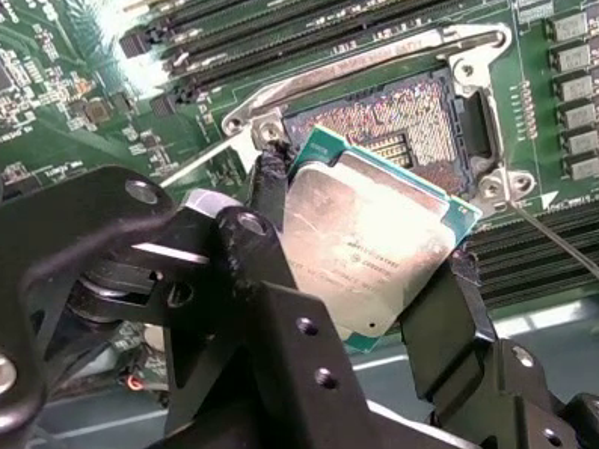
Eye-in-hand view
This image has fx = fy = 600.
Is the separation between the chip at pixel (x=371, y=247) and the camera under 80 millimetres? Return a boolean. false
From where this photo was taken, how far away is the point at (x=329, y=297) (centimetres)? 14.4 centimetres
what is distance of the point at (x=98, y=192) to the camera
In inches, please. 3.9 inches
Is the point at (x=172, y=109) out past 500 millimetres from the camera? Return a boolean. false
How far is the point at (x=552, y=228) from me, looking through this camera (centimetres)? 23.3 centimetres
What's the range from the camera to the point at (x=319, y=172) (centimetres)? 13.6 centimetres
